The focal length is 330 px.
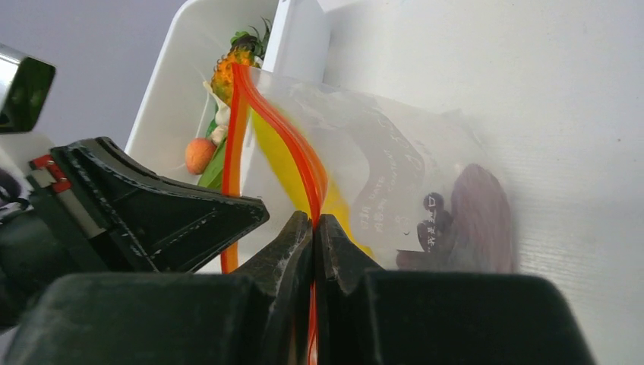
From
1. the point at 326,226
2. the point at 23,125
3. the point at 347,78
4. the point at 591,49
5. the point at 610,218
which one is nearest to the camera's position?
the point at 326,226

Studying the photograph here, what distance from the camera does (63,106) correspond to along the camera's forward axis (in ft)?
2.005

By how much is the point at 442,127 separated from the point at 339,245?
1.118 feet

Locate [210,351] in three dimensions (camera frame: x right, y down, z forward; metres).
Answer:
(-0.011, 0.017, 0.033)

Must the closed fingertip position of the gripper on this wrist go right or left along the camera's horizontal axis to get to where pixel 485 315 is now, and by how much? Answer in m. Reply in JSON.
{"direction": "right", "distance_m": 0.019}

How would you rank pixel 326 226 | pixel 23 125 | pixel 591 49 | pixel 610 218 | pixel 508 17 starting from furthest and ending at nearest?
pixel 508 17, pixel 591 49, pixel 610 218, pixel 23 125, pixel 326 226

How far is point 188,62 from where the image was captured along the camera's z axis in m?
0.634

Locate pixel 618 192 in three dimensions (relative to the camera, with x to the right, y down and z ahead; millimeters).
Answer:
(265, 10, 287)

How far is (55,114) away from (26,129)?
541 mm

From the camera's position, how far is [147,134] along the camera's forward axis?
565 mm

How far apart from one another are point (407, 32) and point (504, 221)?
30.5 centimetres

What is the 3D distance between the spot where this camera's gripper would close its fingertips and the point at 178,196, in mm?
97

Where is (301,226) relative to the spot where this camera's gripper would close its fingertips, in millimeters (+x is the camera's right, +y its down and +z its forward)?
(-4, 0, -20)

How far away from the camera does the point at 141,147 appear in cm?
55.7

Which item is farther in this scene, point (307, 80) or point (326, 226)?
point (307, 80)

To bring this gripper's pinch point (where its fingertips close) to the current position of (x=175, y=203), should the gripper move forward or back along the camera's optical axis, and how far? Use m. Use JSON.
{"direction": "forward", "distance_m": 0.049}

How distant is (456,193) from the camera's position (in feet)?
1.214

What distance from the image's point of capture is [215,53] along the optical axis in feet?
2.243

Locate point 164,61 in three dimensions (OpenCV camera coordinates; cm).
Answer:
(-28.3, -21.7, 59.4)

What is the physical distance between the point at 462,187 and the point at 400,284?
36.6 centimetres

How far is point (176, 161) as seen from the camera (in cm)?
60.8

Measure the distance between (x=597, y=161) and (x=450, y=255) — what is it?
0.161 m

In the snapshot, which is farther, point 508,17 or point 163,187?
point 508,17

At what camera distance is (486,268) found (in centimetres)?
32.6

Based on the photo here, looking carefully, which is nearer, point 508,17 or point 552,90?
point 552,90

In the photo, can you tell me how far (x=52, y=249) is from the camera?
0.170 m

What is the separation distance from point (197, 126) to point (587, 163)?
0.607m
